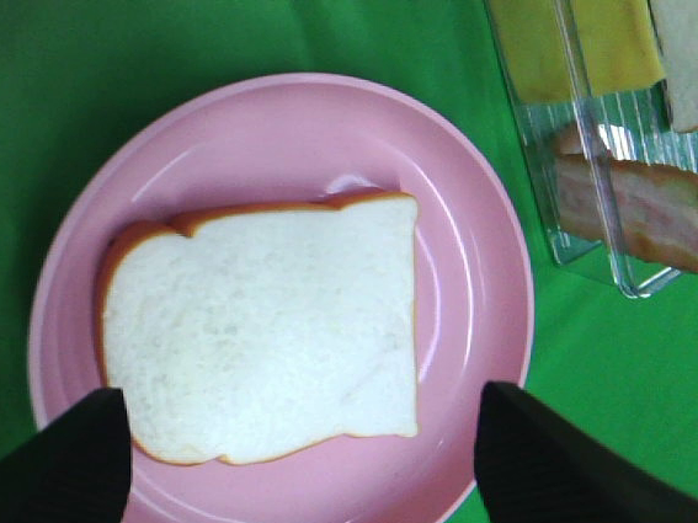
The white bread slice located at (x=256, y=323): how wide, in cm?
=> ~12.6 cm
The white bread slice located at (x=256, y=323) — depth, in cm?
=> ~23.1 cm
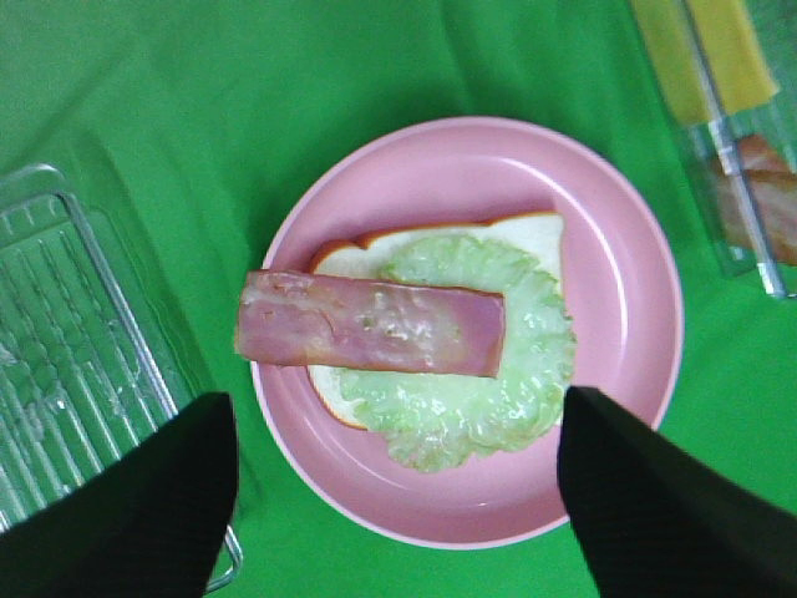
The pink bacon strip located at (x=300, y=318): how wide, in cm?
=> ~4.2 cm
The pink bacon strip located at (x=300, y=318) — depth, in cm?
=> ~28.0 cm
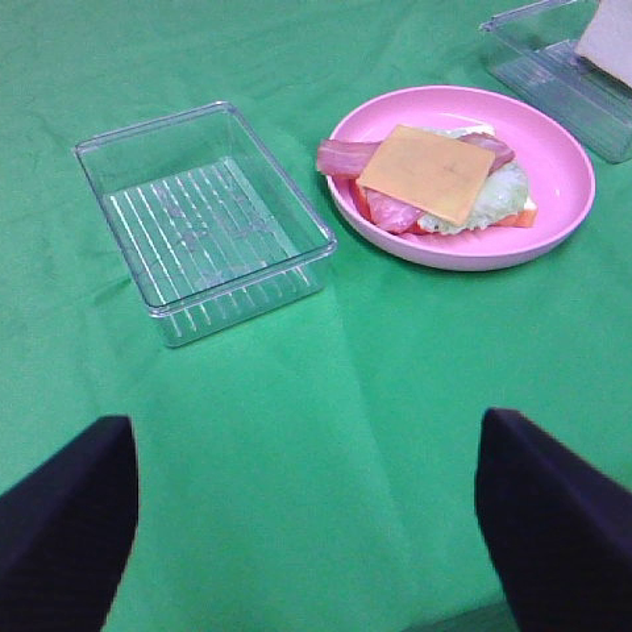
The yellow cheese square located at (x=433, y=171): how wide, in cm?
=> ~8.3 cm
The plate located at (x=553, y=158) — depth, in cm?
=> ~54.3 cm
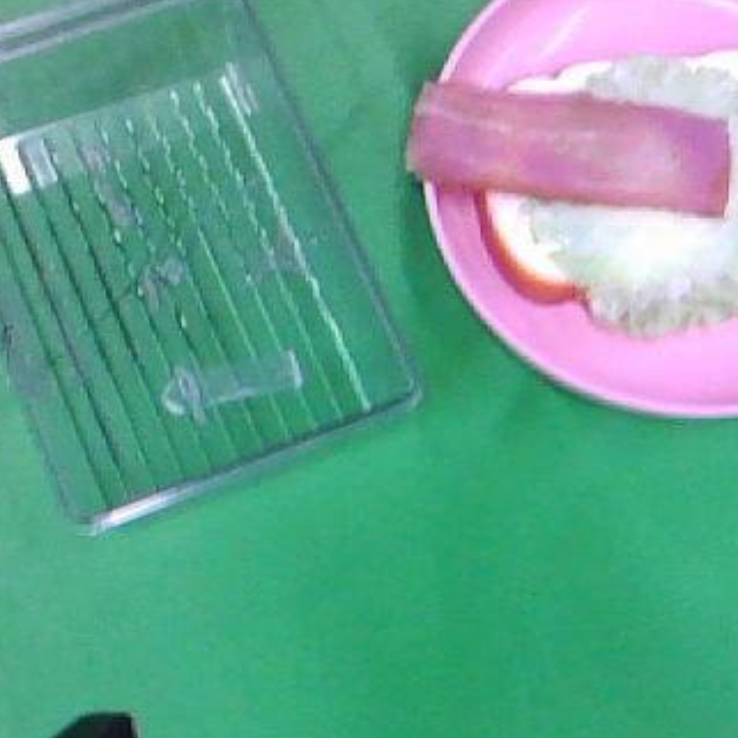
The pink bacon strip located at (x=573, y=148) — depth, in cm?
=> ~44.1 cm
